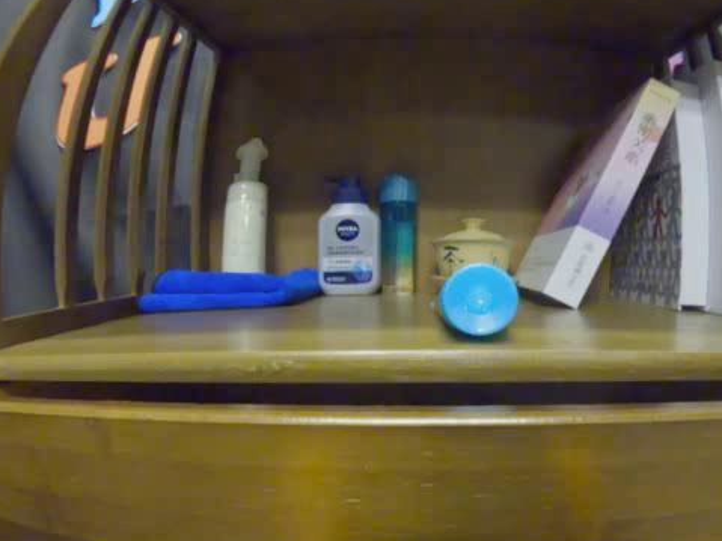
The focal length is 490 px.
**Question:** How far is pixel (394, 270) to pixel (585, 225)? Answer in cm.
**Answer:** approx 21.7 cm

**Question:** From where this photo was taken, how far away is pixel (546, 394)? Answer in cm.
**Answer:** The depth is 15.7 cm.

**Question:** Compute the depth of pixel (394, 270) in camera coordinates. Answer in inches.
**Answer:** Depth: 19.7 in.

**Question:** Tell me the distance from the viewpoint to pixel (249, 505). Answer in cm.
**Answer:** 12.3 cm, roughly.

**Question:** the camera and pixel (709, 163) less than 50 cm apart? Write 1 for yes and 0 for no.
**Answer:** 1

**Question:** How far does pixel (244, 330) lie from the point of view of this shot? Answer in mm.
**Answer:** 245 mm from the camera.

